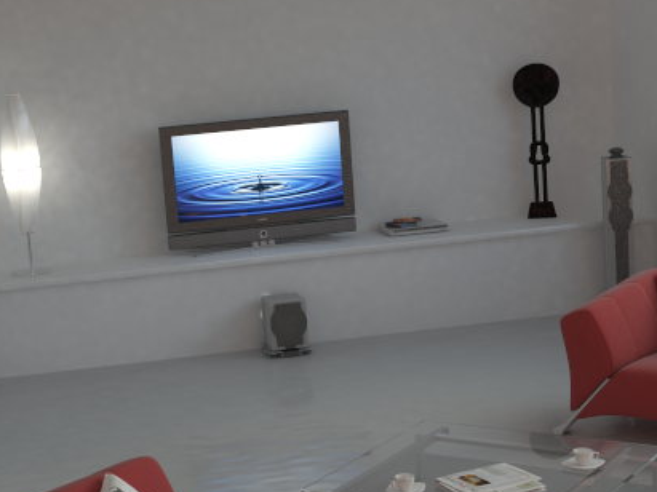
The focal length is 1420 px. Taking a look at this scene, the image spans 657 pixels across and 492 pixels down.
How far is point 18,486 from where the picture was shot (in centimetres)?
712

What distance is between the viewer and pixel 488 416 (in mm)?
7893

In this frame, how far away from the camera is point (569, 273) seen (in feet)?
33.8

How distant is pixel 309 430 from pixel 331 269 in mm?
2252

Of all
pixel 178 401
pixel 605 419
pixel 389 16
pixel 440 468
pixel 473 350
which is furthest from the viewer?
pixel 389 16

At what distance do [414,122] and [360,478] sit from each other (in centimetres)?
488

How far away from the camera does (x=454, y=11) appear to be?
10464 mm

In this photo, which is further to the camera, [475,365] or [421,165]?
[421,165]

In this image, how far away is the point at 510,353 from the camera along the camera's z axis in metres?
9.27

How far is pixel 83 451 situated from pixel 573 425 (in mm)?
2625

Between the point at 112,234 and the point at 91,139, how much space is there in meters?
0.69

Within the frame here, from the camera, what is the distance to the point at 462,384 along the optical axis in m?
8.60

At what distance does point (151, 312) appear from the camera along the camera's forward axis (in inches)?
380

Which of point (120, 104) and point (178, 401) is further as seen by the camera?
point (120, 104)

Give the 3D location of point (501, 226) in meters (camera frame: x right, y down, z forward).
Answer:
(1.23, -0.14, 10.35)

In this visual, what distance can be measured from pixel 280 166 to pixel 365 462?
13.6 ft

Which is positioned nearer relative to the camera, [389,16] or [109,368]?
[109,368]

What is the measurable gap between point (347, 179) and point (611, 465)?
452 cm

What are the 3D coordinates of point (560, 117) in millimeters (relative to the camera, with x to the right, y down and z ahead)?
(1713, -957, 10768)

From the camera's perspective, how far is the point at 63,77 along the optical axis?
9.87 metres

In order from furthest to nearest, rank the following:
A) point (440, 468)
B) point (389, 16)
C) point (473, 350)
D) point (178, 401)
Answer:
point (389, 16), point (473, 350), point (178, 401), point (440, 468)

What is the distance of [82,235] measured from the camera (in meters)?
10.1

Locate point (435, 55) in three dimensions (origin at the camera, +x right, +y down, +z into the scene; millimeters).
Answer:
(774, -1394, 10481)
